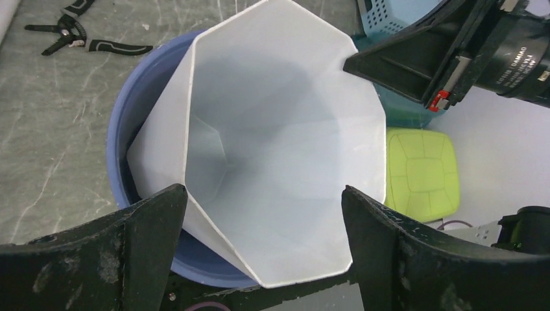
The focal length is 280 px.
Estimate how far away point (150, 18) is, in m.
0.512
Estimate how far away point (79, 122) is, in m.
0.446
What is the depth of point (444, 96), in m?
0.231
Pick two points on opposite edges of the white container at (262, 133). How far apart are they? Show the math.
True span: about 21.6 cm
Edges: (212, 249), (345, 34)
Apparent span = sqrt((345 - 212)^2 + (249 - 34)^2) = 253 px
